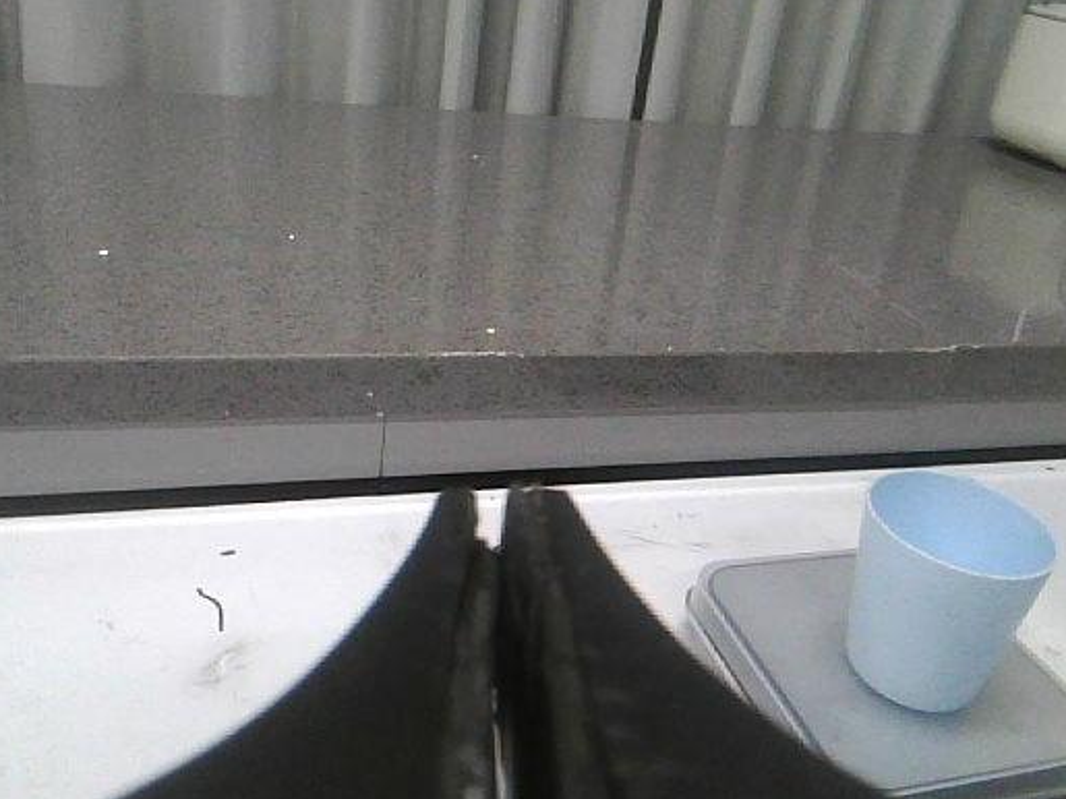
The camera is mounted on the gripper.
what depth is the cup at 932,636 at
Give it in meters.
Roughly 0.42 metres.
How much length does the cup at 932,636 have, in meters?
I'd say 0.10 metres.
